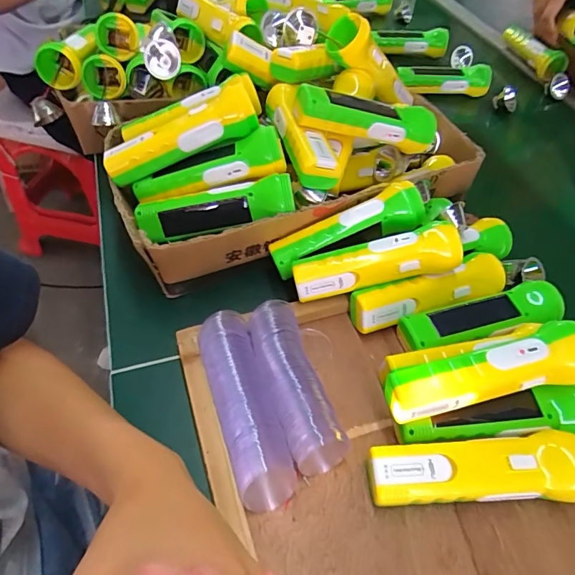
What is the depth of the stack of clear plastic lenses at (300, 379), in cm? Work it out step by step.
Opposite edges: (259, 305), (328, 470)
True size ≈ 15.7 cm
Size in pixels = √((328 − 259)² + (470 − 305)²) = 179 px
Focal length ≈ 420 px
Depth = focal length × true size / size in pixels = 420 × 15.7 / 179 = 36.8 cm
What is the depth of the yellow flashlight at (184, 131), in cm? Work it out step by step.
Opposite edges: (103, 164), (258, 100)
True size ≈ 17.7 cm
Size in pixels = √((258 − 103)² + (164 − 100)²) = 168 px
Depth = focal length × true size / size in pixels = 420 × 17.7 / 168 = 44.2 cm
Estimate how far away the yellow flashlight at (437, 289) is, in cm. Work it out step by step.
Opposite edges: (350, 315), (504, 267)
True size ≈ 16.7 cm
Size in pixels = √((504 − 350)² + (315 − 267)²) = 161 px
Depth = focal length × true size / size in pixels = 420 × 16.7 / 161 = 43.6 cm
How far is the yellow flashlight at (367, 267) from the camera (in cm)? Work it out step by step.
Opposite edges: (296, 287), (462, 241)
True size ≈ 17.3 cm
Size in pixels = √((462 − 296)² + (287 − 241)²) = 172 px
Depth = focal length × true size / size in pixels = 420 × 17.3 / 172 = 42.2 cm
